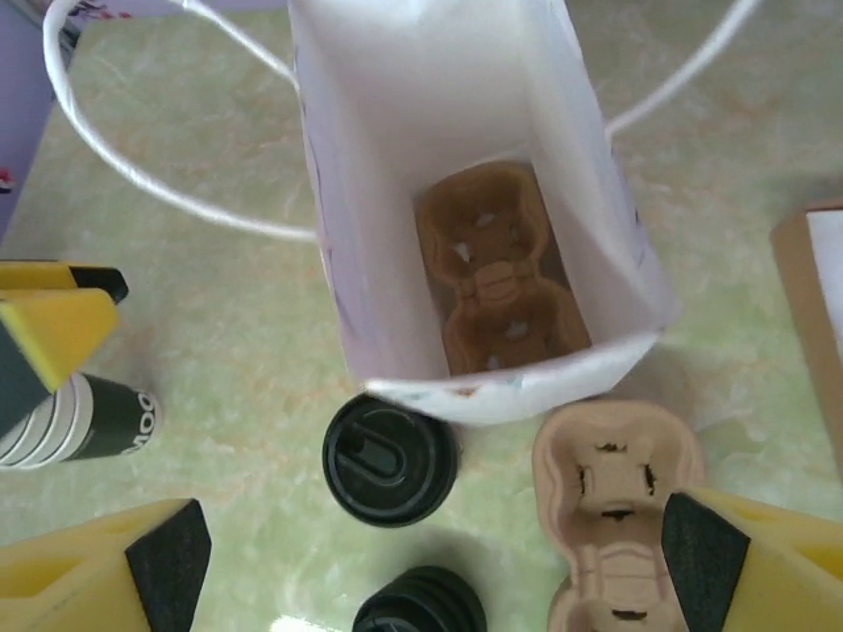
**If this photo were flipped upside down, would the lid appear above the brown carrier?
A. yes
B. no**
A. yes

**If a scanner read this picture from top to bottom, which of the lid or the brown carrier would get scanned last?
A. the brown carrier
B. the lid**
B. the lid

